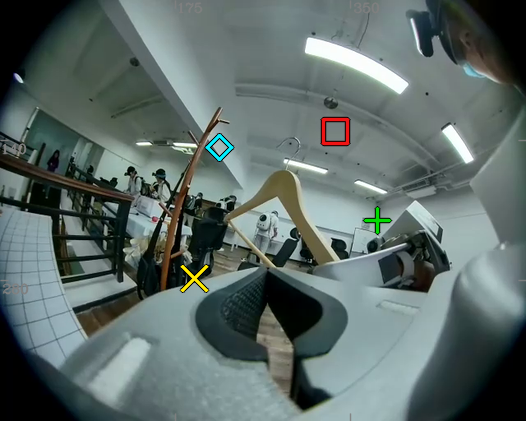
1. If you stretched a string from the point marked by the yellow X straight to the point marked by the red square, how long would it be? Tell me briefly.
About 3.56m apart.
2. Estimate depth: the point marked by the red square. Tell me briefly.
The point marked by the red square sits about 2.24m away.
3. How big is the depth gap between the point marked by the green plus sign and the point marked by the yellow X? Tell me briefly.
Around 2.76m, I think.
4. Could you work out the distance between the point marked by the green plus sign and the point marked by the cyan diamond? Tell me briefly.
My estimate is 5.82m.
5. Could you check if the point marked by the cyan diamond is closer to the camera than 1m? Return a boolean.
false
